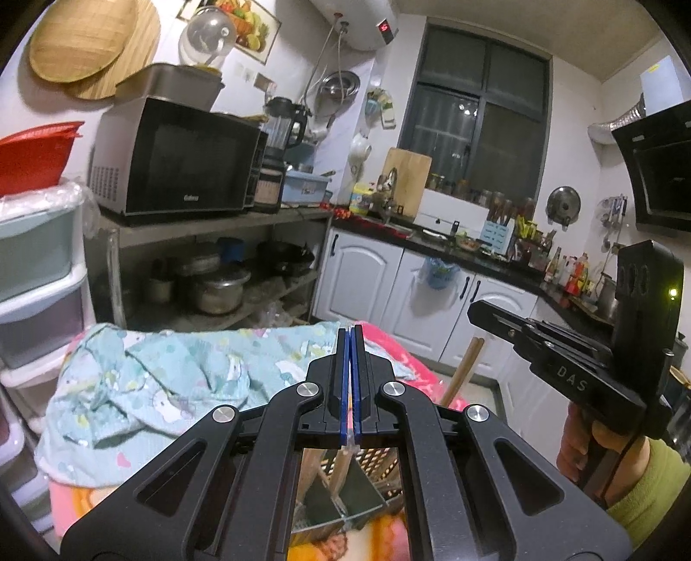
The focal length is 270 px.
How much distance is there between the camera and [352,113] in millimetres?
1533

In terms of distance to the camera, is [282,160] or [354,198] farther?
[354,198]

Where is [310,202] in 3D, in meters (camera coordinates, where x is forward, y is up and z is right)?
(1.305, 0.364, -0.174)

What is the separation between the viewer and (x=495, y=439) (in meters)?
0.051

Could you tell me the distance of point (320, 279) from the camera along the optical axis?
158.4 cm

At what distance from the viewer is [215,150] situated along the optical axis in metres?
0.570

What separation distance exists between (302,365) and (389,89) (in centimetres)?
202.7

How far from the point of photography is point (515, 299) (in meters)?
1.234

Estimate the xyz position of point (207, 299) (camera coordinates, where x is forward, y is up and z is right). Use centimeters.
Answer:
(79.7, -8.3, -45.4)

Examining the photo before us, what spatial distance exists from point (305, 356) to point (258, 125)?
69.4 centimetres

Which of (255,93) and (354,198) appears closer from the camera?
(255,93)

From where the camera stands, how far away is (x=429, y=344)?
1.467m

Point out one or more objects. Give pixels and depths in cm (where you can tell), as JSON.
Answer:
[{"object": "wooden chopsticks", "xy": [462, 371], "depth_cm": 18.7}, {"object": "pale blue patterned cloth", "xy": [164, 380], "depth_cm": 33.1}, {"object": "clear-handled utensil", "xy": [344, 464]}, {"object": "perforated metal utensil holder", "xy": [380, 468], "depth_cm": 27.3}]

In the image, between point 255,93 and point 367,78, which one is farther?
point 367,78

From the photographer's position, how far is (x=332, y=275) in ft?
5.092

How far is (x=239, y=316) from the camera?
904mm

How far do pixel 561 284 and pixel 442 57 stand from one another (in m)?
2.013

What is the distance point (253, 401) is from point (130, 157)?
527 mm
